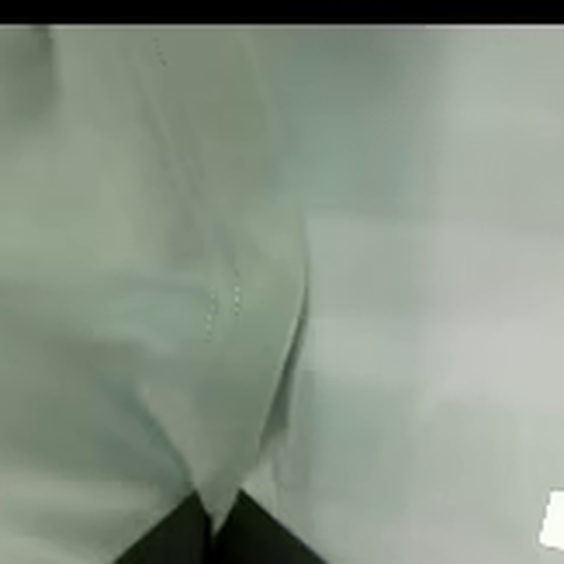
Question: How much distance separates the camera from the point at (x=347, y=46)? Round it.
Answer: about 18 centimetres

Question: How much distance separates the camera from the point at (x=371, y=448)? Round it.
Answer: about 22 centimetres

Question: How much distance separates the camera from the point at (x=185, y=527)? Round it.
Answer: about 16 centimetres

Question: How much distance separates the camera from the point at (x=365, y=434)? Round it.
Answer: about 22 centimetres

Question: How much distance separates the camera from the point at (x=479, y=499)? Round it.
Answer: about 22 centimetres

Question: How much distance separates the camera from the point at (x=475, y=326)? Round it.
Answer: about 20 centimetres

